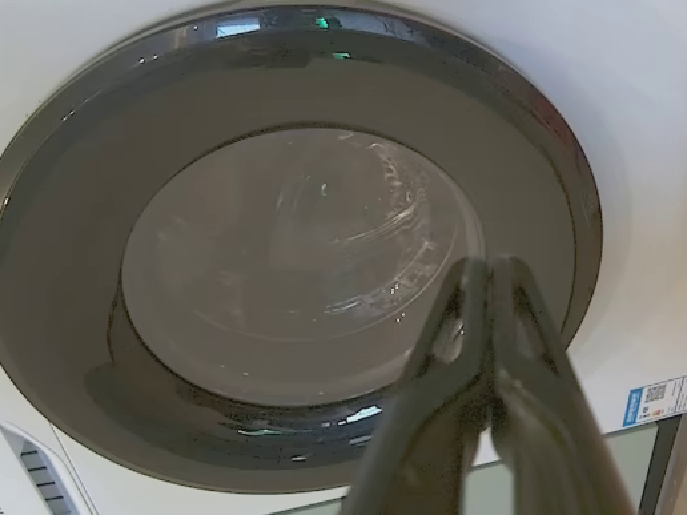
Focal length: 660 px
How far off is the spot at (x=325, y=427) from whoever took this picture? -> Roughly 68.1 centimeters.
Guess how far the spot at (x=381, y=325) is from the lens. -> Its depth is about 65.3 centimeters.
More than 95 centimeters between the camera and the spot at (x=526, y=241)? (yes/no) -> no
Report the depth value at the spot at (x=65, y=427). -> 60.7 centimeters from the camera.
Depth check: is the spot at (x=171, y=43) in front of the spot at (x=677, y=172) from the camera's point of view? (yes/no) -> yes
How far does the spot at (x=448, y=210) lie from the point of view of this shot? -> Somewhere near 55.8 centimeters.
